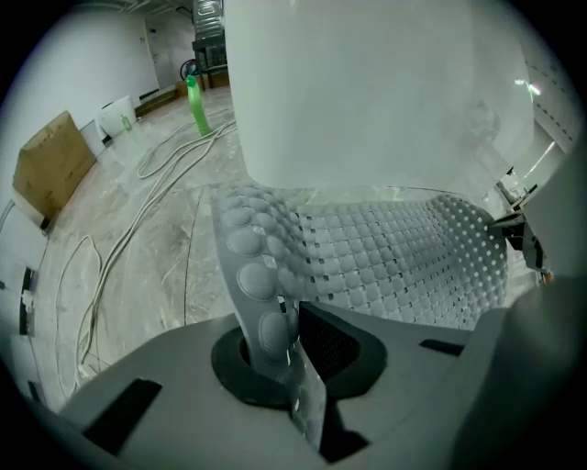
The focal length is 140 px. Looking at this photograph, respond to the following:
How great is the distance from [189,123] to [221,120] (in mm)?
228

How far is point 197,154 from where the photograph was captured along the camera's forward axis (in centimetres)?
34.8

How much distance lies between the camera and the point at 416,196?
0.321 meters

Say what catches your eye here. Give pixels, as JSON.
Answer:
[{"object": "cardboard box", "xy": [51, 164]}, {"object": "green bottle", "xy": [195, 106]}, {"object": "white bathtub wall", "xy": [367, 93]}]

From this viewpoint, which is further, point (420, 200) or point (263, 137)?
point (420, 200)

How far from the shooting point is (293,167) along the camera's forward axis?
24.3 centimetres

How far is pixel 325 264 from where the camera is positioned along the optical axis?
20.6cm

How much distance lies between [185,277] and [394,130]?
0.443 meters

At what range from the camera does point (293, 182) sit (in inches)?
10.73

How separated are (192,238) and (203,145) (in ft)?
1.213

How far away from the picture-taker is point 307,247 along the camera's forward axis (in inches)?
8.57

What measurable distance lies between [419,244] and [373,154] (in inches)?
8.41

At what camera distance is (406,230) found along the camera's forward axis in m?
0.253

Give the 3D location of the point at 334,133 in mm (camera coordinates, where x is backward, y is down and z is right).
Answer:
(-191, -163, 66)

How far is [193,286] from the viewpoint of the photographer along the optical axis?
179mm

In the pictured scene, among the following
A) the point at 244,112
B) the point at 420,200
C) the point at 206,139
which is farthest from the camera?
the point at 206,139

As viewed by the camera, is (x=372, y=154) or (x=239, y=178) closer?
(x=372, y=154)

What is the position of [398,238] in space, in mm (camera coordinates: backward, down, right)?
(-241, 9, 212)
